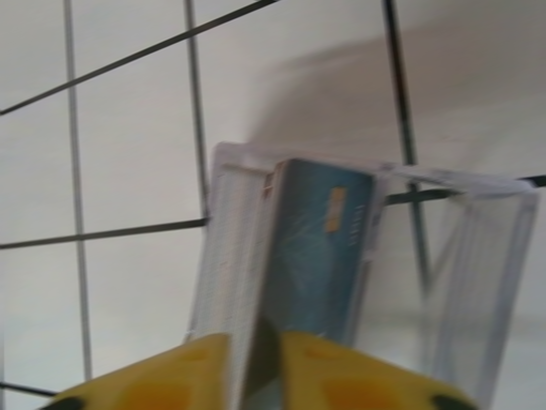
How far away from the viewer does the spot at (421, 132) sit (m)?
0.164 m from the camera.
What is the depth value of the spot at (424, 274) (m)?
Somewhere near 0.163 m.
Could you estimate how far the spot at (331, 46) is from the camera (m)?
0.182 m from the camera.
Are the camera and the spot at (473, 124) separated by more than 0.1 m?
Yes
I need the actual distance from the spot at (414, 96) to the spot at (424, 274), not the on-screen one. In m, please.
roughly 0.068 m
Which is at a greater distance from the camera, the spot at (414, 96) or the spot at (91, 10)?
the spot at (91, 10)
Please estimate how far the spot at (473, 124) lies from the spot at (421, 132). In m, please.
Approximately 0.018 m.
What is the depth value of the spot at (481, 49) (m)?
Estimated at 0.155 m.
